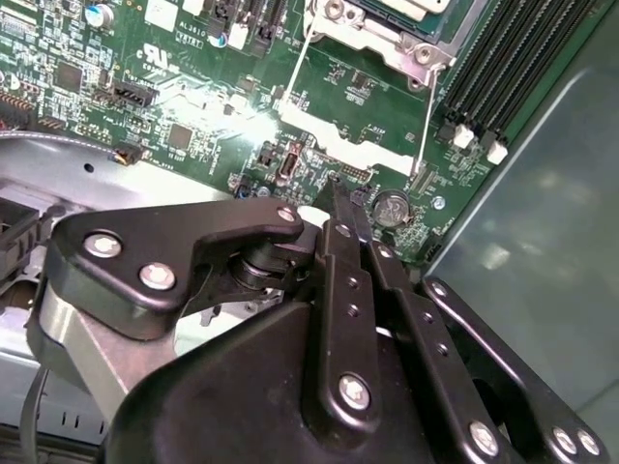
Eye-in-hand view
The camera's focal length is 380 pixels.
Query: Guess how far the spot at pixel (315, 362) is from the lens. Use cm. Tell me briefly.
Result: From where the picture was taken, the spot at pixel (315, 362) is about 6.7cm away.
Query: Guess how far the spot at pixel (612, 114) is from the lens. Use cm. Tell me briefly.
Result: From where the picture was taken, the spot at pixel (612, 114) is about 15.4cm away.
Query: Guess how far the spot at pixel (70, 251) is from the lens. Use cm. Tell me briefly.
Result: From where the picture was taken, the spot at pixel (70, 251) is about 6.6cm away.
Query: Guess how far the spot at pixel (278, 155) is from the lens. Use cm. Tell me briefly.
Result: From where the picture was taken, the spot at pixel (278, 155) is about 20.7cm away.
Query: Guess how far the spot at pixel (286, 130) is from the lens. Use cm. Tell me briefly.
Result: From where the picture was taken, the spot at pixel (286, 130) is about 20.0cm away.
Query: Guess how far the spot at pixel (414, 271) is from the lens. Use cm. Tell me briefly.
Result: From where the picture was taken, the spot at pixel (414, 271) is about 23.2cm away.
